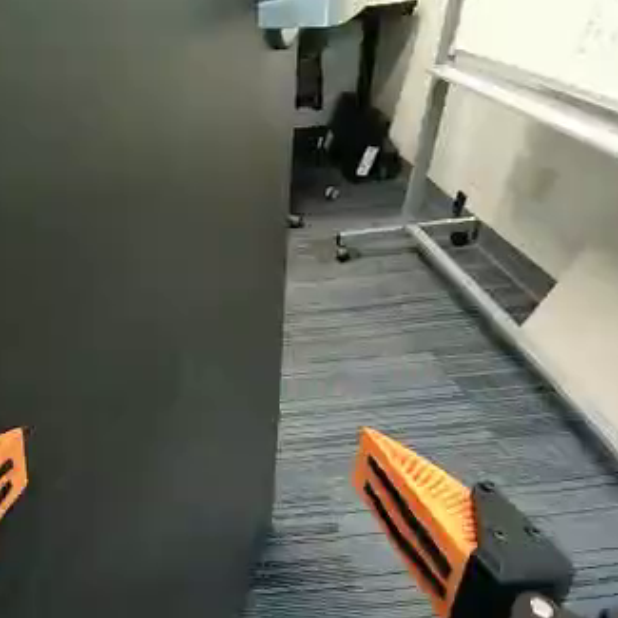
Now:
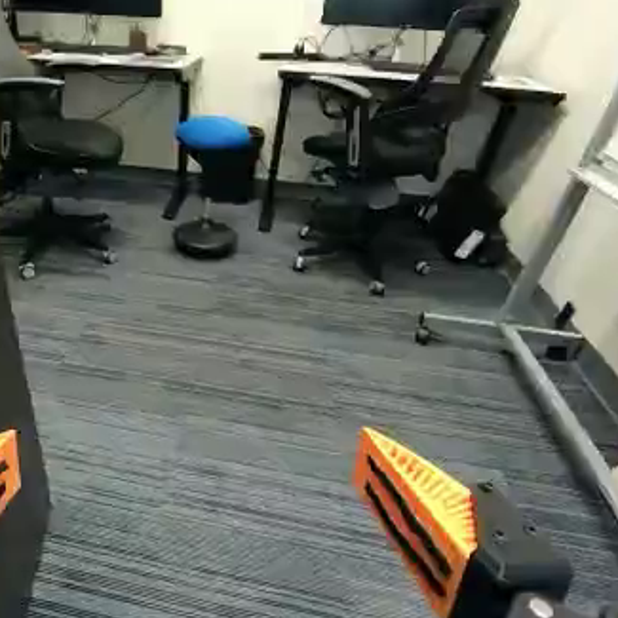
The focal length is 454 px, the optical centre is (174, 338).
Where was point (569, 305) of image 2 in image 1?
[460, 193]
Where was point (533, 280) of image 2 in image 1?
[423, 176]
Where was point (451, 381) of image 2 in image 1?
[375, 287]
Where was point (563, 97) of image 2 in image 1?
[416, 4]
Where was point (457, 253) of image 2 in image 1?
[358, 172]
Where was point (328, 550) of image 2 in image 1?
[299, 460]
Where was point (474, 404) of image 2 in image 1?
[398, 302]
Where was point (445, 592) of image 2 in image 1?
on the gripper
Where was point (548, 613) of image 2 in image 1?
on the gripper
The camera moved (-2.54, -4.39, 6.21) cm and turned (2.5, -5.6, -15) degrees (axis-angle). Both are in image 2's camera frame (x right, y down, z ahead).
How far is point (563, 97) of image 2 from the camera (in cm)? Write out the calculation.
In image 1: (416, 4)
Lens distortion: too large to triangulate
Depth by eye ≈ 192.0 cm
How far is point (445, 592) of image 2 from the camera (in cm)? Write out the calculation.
In image 1: it moves with the camera, so can't triangulate
Depth by eye ≈ 12.2 cm
